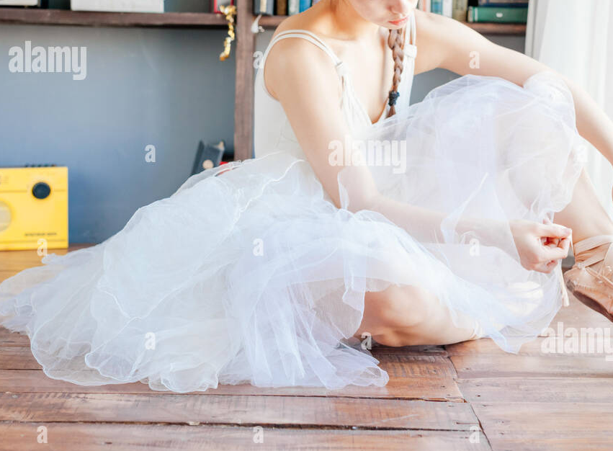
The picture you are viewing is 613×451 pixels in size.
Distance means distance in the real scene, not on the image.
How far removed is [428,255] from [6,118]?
1768mm

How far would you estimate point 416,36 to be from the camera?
1.38 meters

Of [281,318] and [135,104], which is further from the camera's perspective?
[135,104]

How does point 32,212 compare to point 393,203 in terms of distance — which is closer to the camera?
point 393,203

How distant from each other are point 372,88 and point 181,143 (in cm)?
122

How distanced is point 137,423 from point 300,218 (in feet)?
1.21

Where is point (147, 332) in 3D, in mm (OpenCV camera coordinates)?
(-222, 150, 1134)

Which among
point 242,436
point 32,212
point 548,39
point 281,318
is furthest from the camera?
point 32,212

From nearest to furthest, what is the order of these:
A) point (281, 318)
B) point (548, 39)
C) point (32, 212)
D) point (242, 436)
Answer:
1. point (242, 436)
2. point (281, 318)
3. point (548, 39)
4. point (32, 212)

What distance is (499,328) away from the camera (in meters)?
1.15

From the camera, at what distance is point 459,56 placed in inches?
54.5

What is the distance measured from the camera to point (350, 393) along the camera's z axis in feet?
3.40

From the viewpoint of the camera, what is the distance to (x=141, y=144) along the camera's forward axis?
8.05ft

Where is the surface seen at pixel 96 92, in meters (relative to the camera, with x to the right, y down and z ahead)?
(-0.64, -0.41, 2.43)

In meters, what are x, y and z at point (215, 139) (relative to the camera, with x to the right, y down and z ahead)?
(-0.28, -0.26, 2.43)

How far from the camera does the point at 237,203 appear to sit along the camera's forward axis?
1227 mm

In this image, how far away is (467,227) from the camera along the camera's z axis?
1.05 m

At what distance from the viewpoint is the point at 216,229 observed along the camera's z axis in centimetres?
119

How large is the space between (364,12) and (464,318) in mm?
490

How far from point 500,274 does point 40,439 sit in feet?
2.18

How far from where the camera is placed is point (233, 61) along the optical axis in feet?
7.88

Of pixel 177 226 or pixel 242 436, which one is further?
pixel 177 226

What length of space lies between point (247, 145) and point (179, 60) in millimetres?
415
